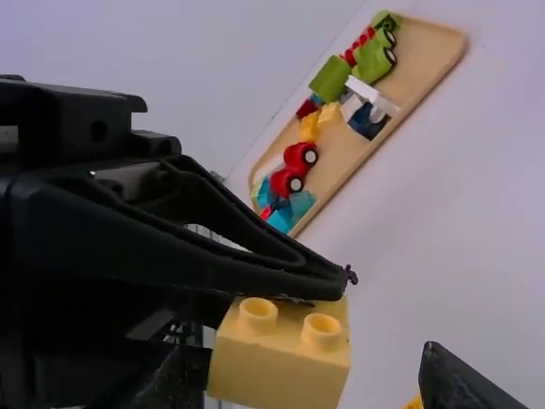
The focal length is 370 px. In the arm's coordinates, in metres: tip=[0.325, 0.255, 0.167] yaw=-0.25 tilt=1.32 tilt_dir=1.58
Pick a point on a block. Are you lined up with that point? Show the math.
Block: at (280, 361)
Where the gripper would land if lowered straight down: (304, 364)
Error right in the picture ≈ 0.004 m
Error up in the picture ≈ -0.003 m
Picture right, in the arm's axes = (cos(yaw), sin(yaw)) = (cos(-0.25), sin(-0.25)) = (0.969, -0.247)
Picture up, in the arm's axes = (-sin(yaw), cos(yaw)) = (0.247, 0.969)
Move = error right × picture right + error up × picture up = 0.004 × (0.969, -0.247) + (-0.003) × (0.247, 0.969) = (0.003, -0.004) m
Goal = tip + move = (0.325, 0.255) + (0.003, -0.004) = (0.328, 0.251) m
Distance to move = √(0.003² + (-0.004)²) = 0.005 m
Lined up (within 0.02 m)? 0.005 < 0.02, so yes
